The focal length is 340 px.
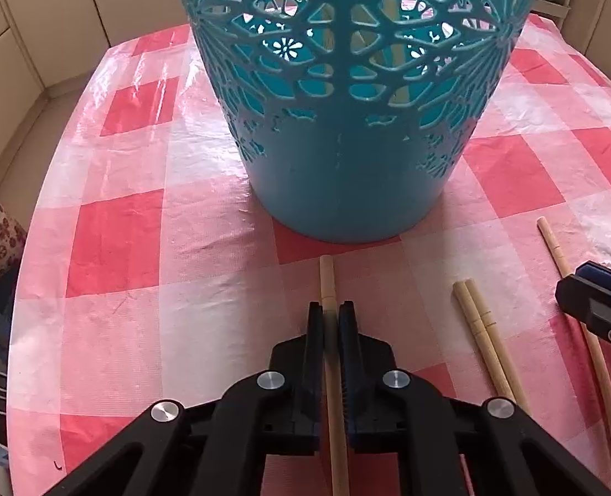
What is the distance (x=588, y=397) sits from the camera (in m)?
0.100

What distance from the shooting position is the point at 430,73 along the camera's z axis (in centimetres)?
7.0

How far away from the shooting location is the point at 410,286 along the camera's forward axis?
13.7 centimetres

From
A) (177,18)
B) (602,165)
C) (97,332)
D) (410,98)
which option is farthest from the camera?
(177,18)

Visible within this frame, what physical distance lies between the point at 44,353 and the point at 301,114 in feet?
0.507

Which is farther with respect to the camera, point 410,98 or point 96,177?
point 96,177

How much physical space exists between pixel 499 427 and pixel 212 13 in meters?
0.117

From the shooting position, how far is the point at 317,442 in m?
0.067

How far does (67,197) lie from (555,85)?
14.66 inches

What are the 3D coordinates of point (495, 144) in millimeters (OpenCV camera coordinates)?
(114, -62, 176)

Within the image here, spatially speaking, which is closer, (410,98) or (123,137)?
(410,98)

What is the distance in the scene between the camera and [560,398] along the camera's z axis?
10.3 cm

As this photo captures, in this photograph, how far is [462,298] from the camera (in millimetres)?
130

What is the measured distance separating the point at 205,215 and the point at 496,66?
0.448ft

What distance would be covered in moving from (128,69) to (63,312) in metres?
0.206

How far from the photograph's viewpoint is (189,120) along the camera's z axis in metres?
0.193

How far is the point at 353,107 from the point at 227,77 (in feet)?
0.124

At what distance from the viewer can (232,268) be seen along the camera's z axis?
0.144 meters

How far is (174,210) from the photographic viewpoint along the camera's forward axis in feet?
0.525

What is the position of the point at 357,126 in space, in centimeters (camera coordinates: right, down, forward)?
(1.3, -3.2, 8.5)

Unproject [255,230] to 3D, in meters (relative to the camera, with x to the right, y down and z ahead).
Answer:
(-0.022, -0.008, 0.153)

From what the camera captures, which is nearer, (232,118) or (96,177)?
(232,118)

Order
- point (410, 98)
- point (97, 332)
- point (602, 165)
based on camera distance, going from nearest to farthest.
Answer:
point (410, 98)
point (97, 332)
point (602, 165)
